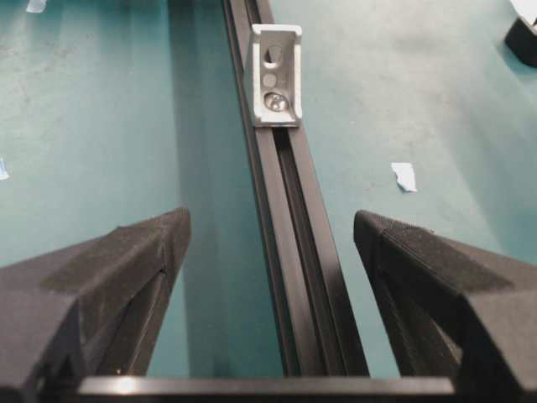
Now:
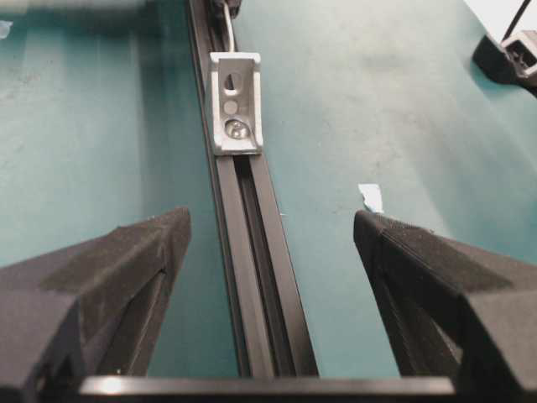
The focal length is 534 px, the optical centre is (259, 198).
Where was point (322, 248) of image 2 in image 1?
hidden
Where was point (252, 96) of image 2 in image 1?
[293, 69]
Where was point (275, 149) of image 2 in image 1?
[308, 125]
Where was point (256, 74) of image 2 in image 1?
[297, 47]
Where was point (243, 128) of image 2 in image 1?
[282, 101]
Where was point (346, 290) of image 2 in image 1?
hidden
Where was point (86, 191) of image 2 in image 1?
[123, 162]
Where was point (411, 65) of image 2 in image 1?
[444, 47]
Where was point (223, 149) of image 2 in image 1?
[262, 121]
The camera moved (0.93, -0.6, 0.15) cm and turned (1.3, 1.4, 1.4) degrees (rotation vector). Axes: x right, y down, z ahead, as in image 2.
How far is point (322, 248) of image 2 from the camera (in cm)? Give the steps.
Match in image 1: hidden, so can't triangulate
Estimated depth ≈ 22.5 cm
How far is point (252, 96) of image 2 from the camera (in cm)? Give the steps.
Match in image 1: (293, 69)
Lens distortion: small
With the camera's turn undone = (293, 69) rotated by (-1.3, -1.4, -1.4) degrees = (277, 81)
Shift in x = 277 - 252 = 25 px
Pixels from centre = 277 - 259 = 18 px
Depth = (focal length * move right - pixels from centre * move ahead) / shift = (534 * 0.93 - 18 * 0.15) / 25 = (496.62 - 2.7) / 25 = 493.92 / 25 = 19.8 cm
